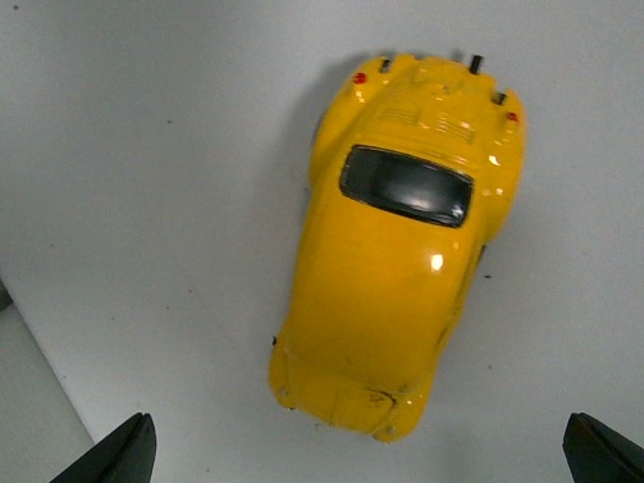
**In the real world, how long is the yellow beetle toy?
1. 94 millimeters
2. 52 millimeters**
1

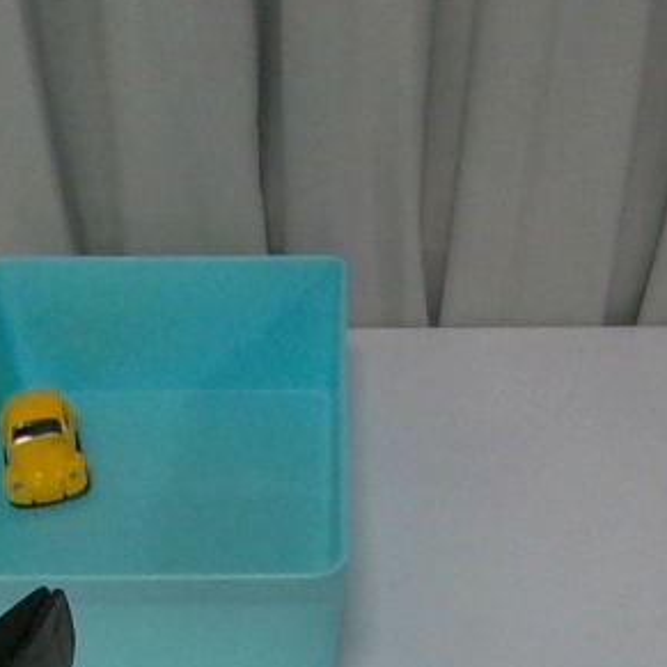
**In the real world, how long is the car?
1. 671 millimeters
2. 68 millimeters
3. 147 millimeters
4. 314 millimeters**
2

